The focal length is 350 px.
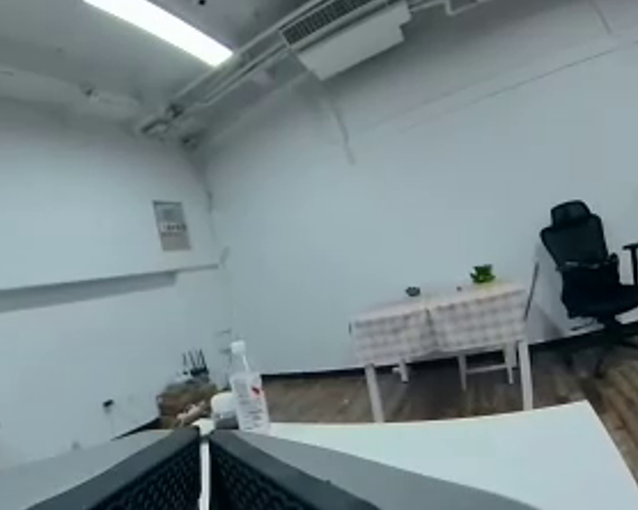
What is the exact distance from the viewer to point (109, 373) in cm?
240.0

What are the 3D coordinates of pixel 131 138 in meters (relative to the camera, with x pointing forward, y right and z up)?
(3.125, -1.864, 1.240)

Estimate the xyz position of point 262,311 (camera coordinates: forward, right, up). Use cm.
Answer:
(381.6, -60.5, -62.8)

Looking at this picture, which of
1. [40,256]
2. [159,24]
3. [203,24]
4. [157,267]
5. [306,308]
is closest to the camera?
[159,24]

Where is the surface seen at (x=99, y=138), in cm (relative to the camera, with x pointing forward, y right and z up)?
(273.8, -200.0, 114.2)

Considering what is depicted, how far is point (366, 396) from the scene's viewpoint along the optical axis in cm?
286.4

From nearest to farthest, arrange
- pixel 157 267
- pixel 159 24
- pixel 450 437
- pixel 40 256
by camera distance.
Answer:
pixel 450 437, pixel 159 24, pixel 40 256, pixel 157 267

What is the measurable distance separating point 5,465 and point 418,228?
3.75 meters

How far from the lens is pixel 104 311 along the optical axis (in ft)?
8.19

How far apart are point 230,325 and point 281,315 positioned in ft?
2.22

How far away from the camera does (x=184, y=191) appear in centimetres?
367.4

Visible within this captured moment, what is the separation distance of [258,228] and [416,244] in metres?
1.64

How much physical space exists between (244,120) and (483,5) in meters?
2.66

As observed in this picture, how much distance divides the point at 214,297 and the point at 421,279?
217.7 centimetres

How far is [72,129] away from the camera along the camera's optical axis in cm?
247.5

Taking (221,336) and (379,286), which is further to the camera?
(221,336)

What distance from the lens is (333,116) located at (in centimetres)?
340.9

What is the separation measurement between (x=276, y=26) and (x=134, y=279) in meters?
2.48

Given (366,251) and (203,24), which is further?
(366,251)

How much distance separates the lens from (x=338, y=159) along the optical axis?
3.42 meters

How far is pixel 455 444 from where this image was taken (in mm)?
561

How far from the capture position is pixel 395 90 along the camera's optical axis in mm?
3195

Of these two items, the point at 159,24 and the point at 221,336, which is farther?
the point at 221,336
